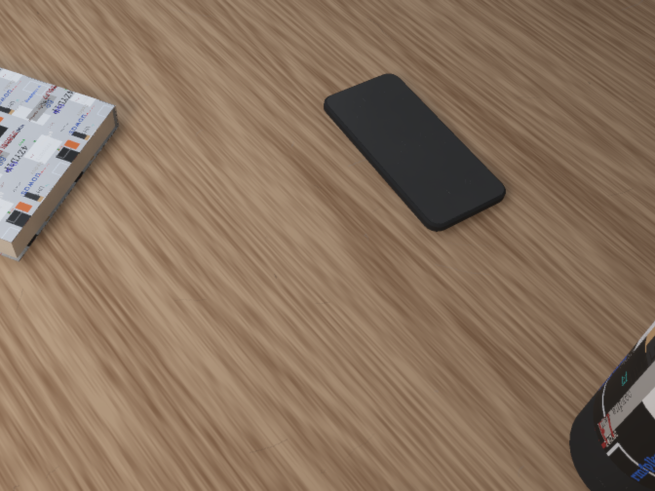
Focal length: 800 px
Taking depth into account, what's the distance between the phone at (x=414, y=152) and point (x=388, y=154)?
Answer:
2 centimeters.
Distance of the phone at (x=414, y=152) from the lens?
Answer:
61 centimeters.
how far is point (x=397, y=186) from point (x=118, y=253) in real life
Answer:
20 centimeters.
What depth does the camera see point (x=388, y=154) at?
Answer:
60 centimeters.
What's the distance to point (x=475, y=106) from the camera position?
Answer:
66 centimeters.
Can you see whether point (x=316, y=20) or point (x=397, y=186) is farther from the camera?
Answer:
Point (x=316, y=20).
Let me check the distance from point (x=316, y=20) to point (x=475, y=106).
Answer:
16 centimeters.
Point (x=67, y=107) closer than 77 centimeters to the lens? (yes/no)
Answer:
Yes.
